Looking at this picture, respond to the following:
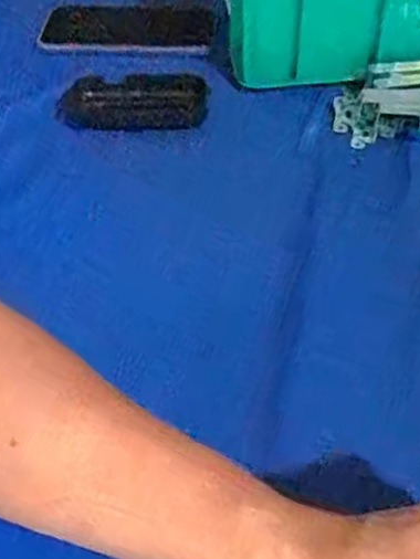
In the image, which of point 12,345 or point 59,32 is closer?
point 12,345

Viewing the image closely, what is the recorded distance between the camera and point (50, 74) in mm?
657

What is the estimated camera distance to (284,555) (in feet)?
0.94

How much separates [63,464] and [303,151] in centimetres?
36.0

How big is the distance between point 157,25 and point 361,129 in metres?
0.23

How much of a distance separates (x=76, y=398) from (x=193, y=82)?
0.35 meters

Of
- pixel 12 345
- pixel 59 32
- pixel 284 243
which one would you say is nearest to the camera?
pixel 12 345

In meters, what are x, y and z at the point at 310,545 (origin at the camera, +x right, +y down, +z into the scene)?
(0.039, 0.105, 0.283)

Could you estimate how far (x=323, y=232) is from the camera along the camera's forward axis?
23.80 inches

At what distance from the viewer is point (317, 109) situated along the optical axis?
0.58m

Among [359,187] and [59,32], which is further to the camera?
[59,32]

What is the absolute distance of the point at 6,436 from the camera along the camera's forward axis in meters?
0.33

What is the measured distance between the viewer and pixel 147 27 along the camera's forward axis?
66.9 cm

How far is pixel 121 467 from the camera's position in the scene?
32.0 centimetres

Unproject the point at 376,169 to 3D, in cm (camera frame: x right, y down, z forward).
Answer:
(13.5, -8.9, 57.5)

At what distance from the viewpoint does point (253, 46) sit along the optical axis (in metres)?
0.63

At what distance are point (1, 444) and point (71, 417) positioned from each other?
0.04 meters

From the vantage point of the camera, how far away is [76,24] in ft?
2.26

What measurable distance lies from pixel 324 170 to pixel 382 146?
5.3cm

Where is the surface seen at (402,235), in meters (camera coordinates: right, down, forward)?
(0.159, -0.036, 0.589)

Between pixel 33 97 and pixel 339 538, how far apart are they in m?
0.51

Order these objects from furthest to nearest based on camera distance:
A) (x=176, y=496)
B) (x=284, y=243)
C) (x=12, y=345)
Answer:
(x=284, y=243), (x=12, y=345), (x=176, y=496)

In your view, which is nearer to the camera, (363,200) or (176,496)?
(176,496)
